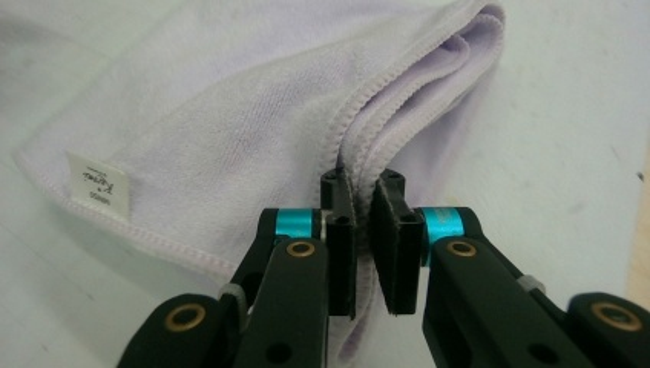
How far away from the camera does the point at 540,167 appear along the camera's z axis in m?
0.16

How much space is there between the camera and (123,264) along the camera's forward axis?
0.16 m

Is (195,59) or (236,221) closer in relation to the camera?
(236,221)

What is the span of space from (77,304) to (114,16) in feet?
0.75

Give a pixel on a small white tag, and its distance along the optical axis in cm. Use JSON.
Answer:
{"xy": [98, 184], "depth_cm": 16.2}

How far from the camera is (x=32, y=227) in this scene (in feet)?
0.56

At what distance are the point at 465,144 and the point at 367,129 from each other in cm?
8.7

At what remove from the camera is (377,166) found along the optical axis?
107 millimetres

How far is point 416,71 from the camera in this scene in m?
0.14

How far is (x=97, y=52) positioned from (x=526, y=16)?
303 mm

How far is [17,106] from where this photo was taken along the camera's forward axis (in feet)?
0.72

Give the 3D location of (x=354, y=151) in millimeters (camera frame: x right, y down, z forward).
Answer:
(10, -11, 112)

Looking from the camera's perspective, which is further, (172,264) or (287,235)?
(172,264)

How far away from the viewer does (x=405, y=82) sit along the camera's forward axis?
5.19 inches

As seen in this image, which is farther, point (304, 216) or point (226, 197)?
point (226, 197)

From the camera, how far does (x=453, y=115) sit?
0.18m

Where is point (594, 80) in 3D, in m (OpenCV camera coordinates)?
(0.155, -0.059, 0.190)

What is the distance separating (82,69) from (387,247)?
0.845ft
